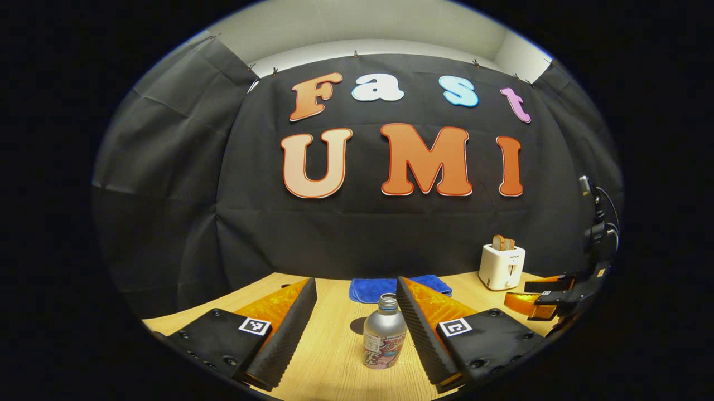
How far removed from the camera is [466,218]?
576 millimetres

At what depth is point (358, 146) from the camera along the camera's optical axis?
61.7cm

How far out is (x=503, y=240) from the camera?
0.444m

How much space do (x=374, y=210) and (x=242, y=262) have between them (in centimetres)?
58.1

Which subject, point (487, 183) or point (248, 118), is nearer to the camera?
point (487, 183)

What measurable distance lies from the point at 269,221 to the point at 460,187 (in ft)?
2.401

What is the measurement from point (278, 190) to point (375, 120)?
0.490 m

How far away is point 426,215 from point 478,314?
0.546m

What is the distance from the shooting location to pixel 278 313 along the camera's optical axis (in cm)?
8.1

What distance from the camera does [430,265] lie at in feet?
1.935

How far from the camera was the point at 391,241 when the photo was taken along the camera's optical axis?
0.589m

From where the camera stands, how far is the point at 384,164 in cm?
59.4

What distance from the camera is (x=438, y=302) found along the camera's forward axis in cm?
9.3

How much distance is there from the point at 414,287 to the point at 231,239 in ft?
2.387

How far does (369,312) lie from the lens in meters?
0.374

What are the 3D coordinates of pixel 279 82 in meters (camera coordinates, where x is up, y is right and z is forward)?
(0.851, -0.471, 0.781)

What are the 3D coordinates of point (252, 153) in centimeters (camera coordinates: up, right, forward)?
(25.3, -46.4, 67.4)

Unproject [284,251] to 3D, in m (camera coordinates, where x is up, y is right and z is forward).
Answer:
(-0.209, -0.278, 0.629)

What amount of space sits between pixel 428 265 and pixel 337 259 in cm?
33.6
